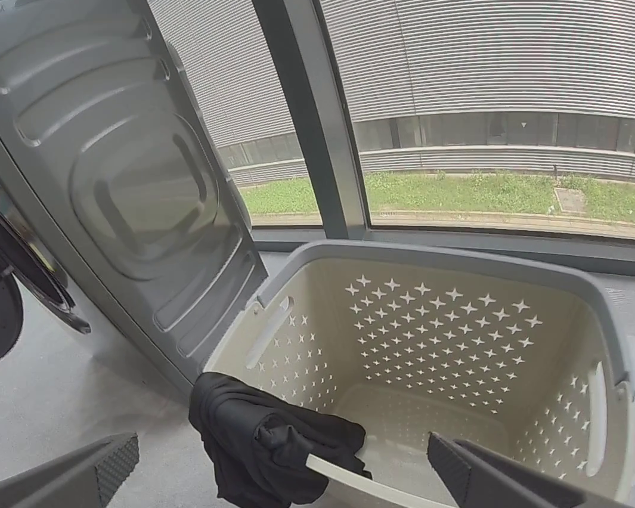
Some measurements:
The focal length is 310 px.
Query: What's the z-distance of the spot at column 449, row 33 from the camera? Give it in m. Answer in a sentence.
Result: Along the camera's viewing axis, the spot at column 449, row 33 is 0.538 metres out.
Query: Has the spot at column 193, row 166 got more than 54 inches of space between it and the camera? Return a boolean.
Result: False
